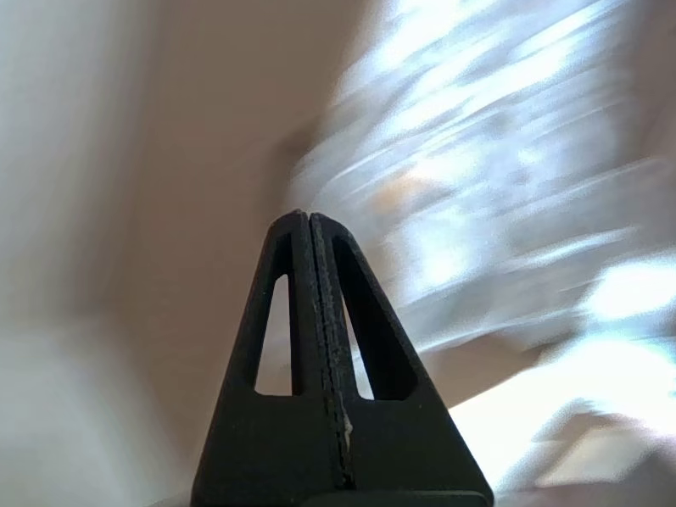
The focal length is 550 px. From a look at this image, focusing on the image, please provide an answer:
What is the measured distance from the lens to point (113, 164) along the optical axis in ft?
0.773

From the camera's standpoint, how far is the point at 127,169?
24.1cm

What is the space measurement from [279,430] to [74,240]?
0.207 metres

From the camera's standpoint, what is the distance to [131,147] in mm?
237

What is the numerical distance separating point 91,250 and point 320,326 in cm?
19.7

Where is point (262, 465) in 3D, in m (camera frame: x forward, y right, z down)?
(0.068, -0.010, 0.027)

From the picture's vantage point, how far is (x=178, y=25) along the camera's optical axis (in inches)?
8.68

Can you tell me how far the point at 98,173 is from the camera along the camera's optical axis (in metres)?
0.233

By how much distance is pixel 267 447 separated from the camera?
0.233ft

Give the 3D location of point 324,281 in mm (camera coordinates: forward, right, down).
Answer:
(100, -3, 5)

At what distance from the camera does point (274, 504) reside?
64mm

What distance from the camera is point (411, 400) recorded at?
0.271ft

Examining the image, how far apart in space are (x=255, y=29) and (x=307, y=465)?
215 millimetres

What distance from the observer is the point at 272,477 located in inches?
2.64

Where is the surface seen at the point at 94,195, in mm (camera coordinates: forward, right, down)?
(237, -111, -27)
